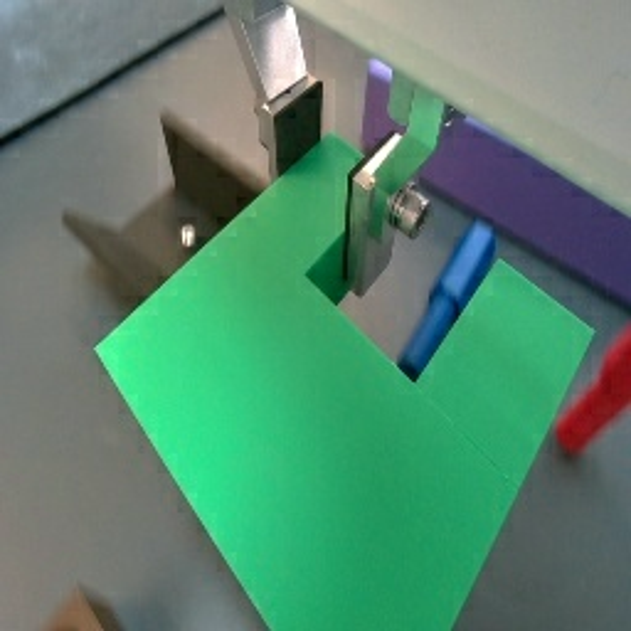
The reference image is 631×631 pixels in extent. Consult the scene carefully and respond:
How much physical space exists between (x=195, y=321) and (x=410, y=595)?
0.264ft

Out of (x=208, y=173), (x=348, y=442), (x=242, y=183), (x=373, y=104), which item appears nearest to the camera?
(x=348, y=442)

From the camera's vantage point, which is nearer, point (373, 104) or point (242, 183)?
point (242, 183)

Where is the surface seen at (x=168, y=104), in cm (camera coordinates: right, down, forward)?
(-13.0, -14.7, 35.5)

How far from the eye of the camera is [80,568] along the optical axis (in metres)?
0.176

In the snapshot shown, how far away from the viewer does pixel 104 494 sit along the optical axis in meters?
0.192

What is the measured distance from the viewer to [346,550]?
9.0cm

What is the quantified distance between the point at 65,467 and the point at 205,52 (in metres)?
0.335

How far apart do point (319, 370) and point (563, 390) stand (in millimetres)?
67

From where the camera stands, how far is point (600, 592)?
174 mm

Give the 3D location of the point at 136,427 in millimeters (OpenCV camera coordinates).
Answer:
(-94, 46, 209)

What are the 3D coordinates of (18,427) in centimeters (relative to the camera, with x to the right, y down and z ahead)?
(-15.8, 4.6, 20.8)

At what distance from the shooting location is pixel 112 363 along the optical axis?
0.114 meters

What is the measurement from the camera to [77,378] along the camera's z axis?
222 mm

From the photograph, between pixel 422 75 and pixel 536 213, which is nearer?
pixel 422 75

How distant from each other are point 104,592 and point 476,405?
0.562 feet

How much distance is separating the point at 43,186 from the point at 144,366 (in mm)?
262

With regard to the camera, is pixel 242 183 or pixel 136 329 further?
pixel 242 183

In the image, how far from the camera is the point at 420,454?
98mm

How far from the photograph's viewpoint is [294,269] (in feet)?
0.409

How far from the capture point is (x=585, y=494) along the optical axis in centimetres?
19.4

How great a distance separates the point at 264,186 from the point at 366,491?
0.165m

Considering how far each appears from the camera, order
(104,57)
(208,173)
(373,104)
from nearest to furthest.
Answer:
1. (208,173)
2. (373,104)
3. (104,57)
